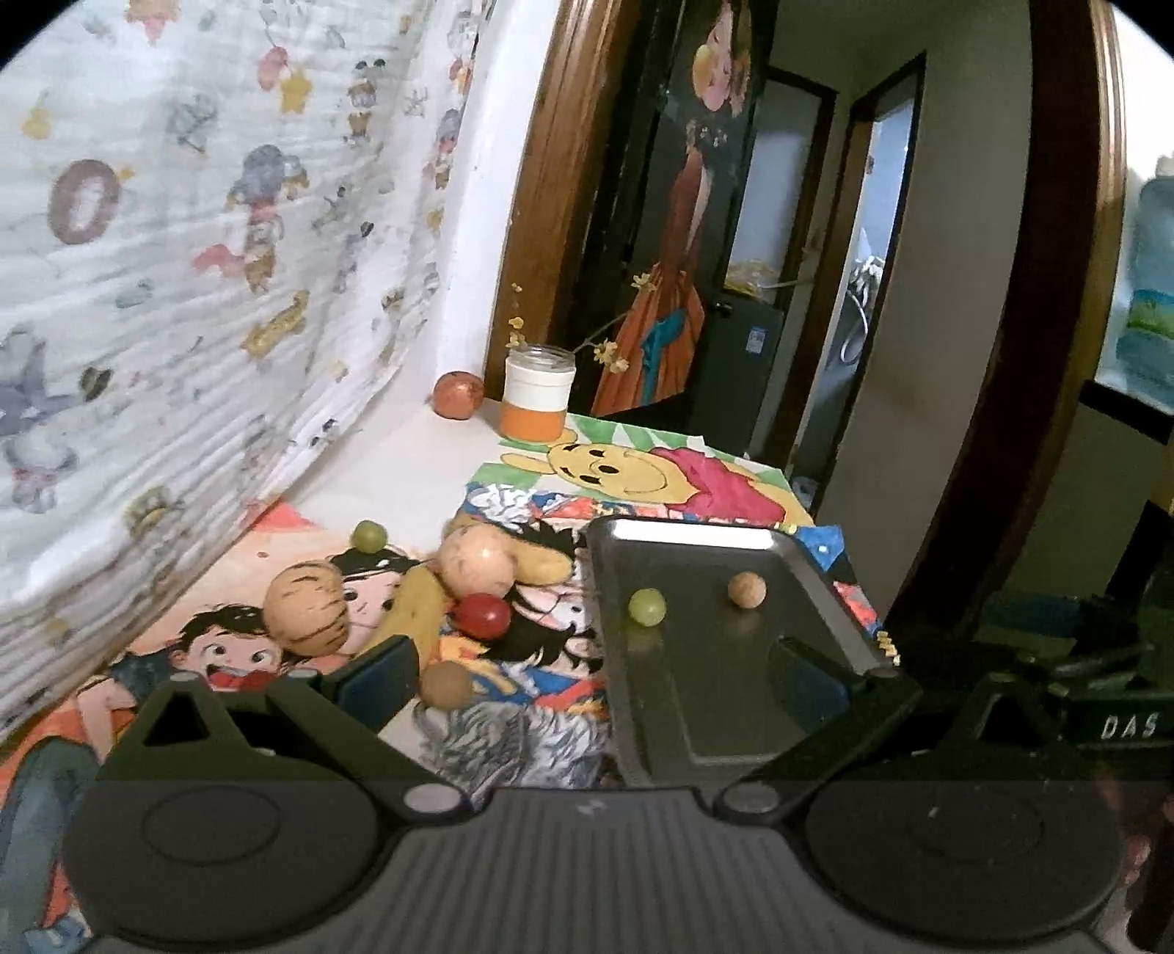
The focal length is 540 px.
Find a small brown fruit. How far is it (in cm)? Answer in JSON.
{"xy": [445, 685], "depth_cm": 26.0}
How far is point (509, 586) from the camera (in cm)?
34.5
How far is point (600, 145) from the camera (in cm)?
71.1
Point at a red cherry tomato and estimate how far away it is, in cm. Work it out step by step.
Location: (483, 615)
Opposite edges: (451, 609), (509, 624)
Span in pixels = √((509 − 451)² + (624 − 609)²) = 60 px
Real span ≈ 3.7 cm
Depth = focal length × real span ÷ span in pixels = 540 × 3.7 ÷ 60 = 33.3 cm
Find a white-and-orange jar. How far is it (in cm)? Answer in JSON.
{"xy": [537, 392], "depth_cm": 62.0}
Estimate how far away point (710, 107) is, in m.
1.004
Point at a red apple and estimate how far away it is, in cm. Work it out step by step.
Location: (458, 394)
Opposite edges: (431, 395), (483, 395)
Span in pixels = 483 − 431 = 52 px
Real span ≈ 6.7 cm
Depth = focal length × real span ÷ span in pixels = 540 × 6.7 ÷ 52 = 69.6 cm
